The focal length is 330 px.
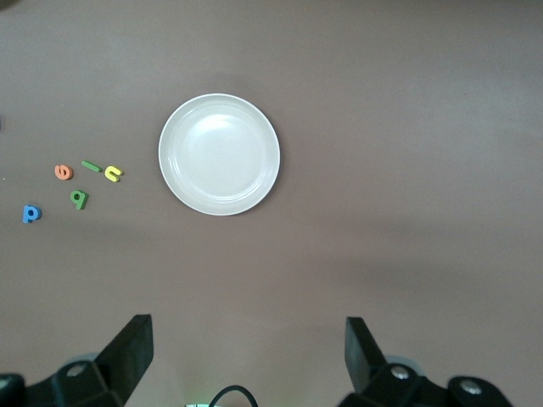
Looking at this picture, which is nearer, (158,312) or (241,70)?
(241,70)

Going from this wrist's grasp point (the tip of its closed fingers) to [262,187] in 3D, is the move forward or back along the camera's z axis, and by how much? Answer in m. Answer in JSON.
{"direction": "forward", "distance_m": 0.396}

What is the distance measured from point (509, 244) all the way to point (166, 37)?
69.1cm

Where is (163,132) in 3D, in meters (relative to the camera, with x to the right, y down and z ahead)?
(-0.179, -0.117, 0.532)

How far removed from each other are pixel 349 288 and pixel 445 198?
0.236 meters

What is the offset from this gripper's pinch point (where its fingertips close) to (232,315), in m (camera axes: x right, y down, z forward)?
(-0.067, 0.153, 0.465)

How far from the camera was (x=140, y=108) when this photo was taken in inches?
21.51

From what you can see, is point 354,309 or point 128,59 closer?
point 128,59

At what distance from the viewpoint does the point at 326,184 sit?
1.870ft

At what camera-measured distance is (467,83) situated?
1.738 ft

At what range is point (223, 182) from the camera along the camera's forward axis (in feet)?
1.858

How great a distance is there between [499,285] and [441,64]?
1.360 feet

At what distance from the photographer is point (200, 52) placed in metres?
0.525

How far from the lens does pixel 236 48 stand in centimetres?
52.3

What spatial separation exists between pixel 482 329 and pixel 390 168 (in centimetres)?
36.9

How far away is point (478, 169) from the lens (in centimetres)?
56.0

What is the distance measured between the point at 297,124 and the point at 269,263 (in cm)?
25.3

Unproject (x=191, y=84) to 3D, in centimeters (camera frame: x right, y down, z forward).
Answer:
(-13.5, -19.8, 53.6)

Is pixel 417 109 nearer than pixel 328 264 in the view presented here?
Yes

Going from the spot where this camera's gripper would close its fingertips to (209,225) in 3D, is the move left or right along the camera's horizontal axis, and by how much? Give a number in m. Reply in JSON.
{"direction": "left", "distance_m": 0.103}

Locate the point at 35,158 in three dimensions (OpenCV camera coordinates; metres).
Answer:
(-0.416, -0.081, 0.567)

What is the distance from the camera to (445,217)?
580mm

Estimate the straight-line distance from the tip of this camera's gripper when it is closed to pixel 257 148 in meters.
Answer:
0.418

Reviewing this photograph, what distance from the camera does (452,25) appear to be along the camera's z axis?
511 mm

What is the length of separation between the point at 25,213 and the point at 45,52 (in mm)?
279
